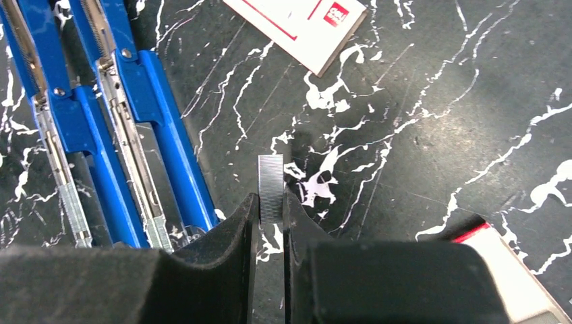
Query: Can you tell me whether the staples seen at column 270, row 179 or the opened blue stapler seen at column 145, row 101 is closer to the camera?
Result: The staples.
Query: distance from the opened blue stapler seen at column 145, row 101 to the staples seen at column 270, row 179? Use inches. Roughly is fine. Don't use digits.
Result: Four inches.
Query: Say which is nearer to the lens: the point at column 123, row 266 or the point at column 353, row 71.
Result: The point at column 123, row 266.
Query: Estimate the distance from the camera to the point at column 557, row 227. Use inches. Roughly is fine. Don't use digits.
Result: Five inches.
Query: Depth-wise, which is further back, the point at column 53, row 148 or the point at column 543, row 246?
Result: The point at column 53, row 148.
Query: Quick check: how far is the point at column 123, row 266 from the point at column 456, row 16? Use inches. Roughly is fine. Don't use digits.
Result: Seven inches.
